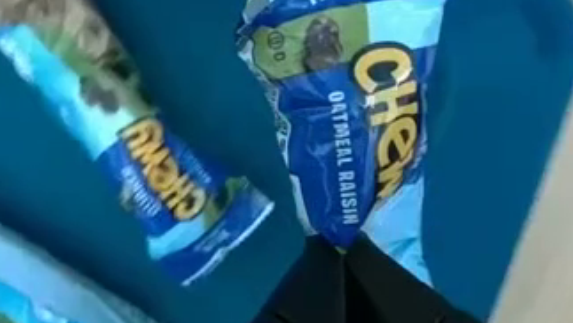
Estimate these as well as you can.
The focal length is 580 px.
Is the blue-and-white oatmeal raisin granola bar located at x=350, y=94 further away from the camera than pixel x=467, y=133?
no
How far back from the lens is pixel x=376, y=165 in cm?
9.7 cm
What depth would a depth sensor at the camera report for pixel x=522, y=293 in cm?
21.4 cm
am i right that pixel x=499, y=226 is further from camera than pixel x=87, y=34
yes
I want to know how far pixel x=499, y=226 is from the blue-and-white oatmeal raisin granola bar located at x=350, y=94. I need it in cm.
13.5 cm
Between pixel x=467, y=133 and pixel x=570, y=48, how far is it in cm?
4.8 cm
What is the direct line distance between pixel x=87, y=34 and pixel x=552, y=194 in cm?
17.0 cm
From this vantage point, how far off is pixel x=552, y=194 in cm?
21.2 cm
